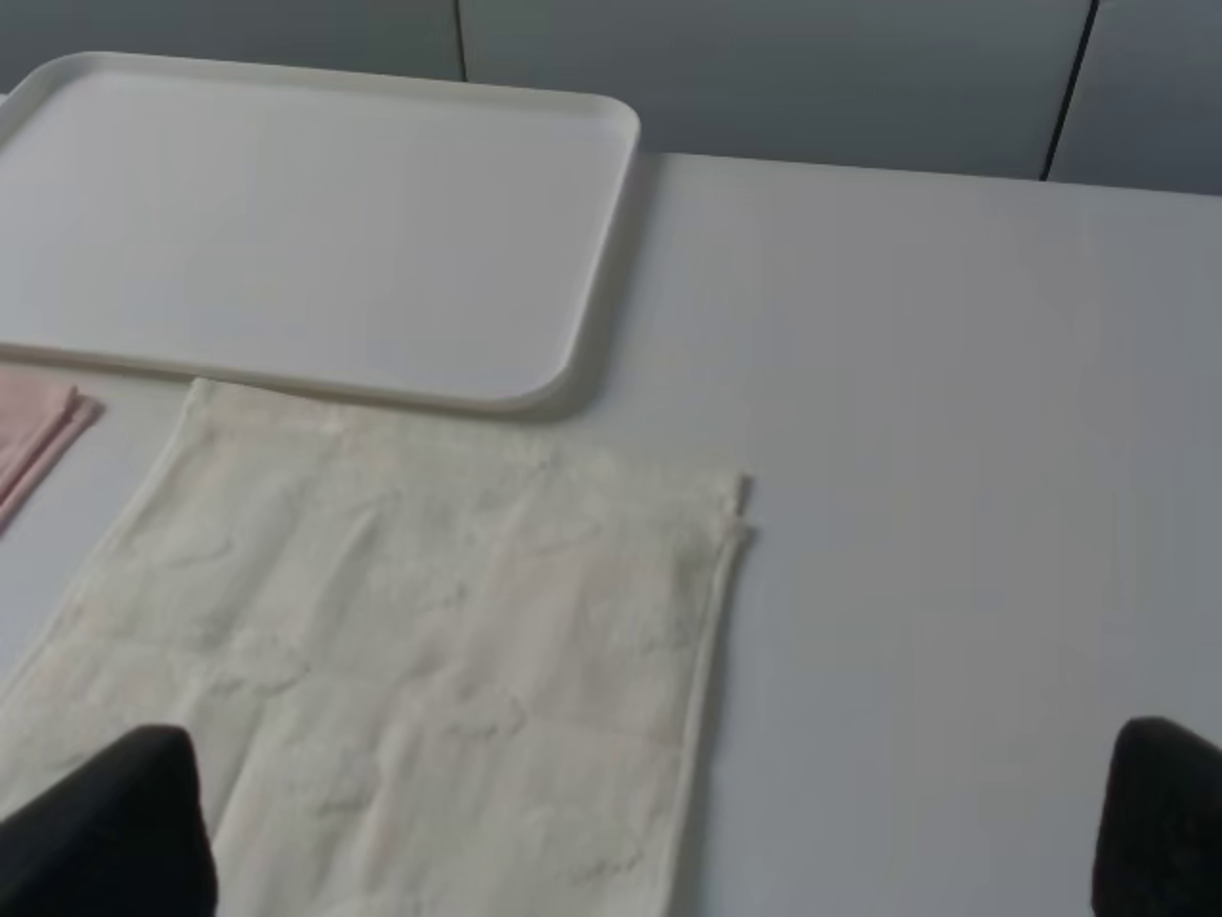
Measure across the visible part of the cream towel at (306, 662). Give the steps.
Real size: about 24.9 cm
Edge pixels: (50, 622), (700, 725)
Size in the image = sqrt((700 - 50)^2 + (725 - 622)^2) = 658 px
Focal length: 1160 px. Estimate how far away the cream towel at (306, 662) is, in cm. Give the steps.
Depth = focal length * real size / size in the image = 1160 * 24.9 / 658 = 43.9 cm
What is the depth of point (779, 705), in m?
0.42
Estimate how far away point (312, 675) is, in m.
0.43
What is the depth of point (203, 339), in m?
0.56
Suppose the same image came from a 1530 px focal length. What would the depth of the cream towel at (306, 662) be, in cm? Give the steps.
Depth = focal length * real size / size in the image = 1530 * 24.9 / 658 = 57.9 cm
